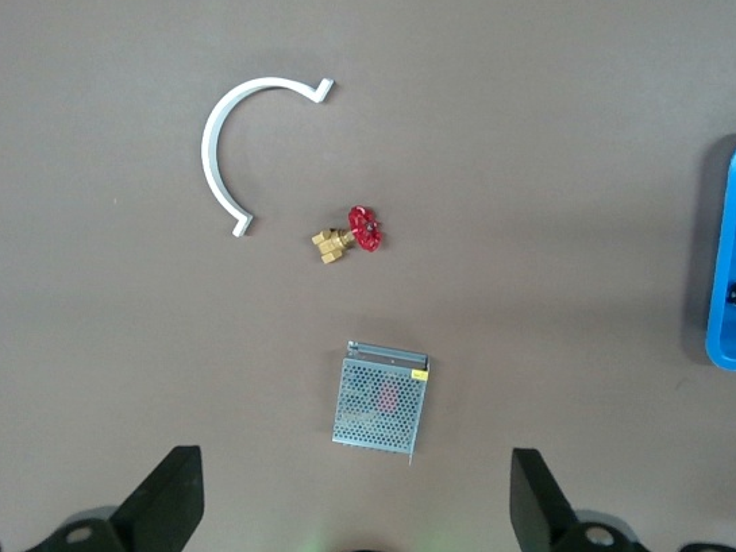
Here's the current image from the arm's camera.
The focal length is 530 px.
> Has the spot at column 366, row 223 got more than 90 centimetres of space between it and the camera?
No.
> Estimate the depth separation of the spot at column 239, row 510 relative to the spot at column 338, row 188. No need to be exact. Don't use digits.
Eleven centimetres.
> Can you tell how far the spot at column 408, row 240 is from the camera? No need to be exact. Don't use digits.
Sixty centimetres.
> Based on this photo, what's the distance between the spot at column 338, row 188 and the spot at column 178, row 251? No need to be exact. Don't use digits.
Twenty-one centimetres.
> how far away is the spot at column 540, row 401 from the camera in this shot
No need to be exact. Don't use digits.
Sixty-three centimetres.
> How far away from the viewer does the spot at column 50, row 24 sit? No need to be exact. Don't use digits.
Fifty-eight centimetres.
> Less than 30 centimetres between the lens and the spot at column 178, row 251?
No.
